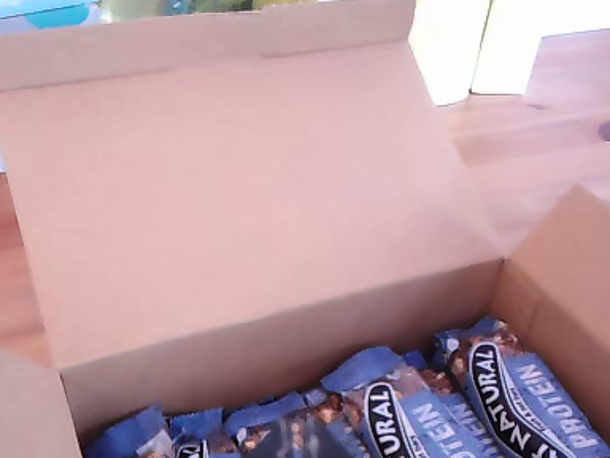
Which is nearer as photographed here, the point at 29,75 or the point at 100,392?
the point at 100,392

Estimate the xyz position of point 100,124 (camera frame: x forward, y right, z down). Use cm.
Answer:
(35.0, -9.9, -5.0)

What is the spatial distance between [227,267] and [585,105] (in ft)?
1.738

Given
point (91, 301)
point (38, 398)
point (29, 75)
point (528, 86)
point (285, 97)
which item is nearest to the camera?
point (38, 398)

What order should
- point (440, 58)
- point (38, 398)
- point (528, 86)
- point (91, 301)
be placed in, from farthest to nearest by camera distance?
point (528, 86) > point (440, 58) > point (91, 301) > point (38, 398)

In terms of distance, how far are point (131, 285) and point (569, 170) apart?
444 millimetres

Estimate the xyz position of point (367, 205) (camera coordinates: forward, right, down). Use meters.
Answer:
(0.371, 0.032, -0.012)

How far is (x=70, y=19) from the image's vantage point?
21.53 inches

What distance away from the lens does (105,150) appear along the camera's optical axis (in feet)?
1.130

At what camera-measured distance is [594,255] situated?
35.0 centimetres

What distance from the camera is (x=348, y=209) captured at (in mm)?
367

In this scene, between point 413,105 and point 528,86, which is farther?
point 528,86

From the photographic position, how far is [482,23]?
70.4cm

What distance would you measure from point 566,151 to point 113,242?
469 millimetres

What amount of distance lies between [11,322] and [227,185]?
0.186 metres

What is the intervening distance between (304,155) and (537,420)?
17.0 cm

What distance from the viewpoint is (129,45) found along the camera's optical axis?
0.363 metres

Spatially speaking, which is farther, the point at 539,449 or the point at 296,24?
the point at 296,24

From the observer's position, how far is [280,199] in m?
0.358

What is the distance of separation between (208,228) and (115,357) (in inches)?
2.99

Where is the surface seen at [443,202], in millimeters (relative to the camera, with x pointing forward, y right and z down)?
(384, 73, -14)

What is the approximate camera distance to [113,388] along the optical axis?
1.034 feet

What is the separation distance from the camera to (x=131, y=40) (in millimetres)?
362
